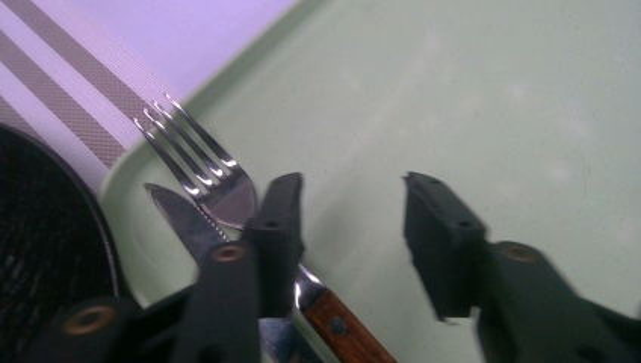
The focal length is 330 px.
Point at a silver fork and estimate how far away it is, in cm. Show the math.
Position in the image: (222, 192)
Endpoints: (178, 182), (217, 144)
Size in pixels = √((217 - 178)² + (182 - 144)²) = 54 px
True size ≈ 2.4 cm
Depth = focal length × true size / size in pixels = 330 × 2.4 / 54 = 14.7 cm
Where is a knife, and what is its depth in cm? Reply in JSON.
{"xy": [353, 344], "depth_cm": 11.1}
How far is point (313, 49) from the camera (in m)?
0.165
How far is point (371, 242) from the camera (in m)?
0.133
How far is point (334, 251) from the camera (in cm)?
13.2
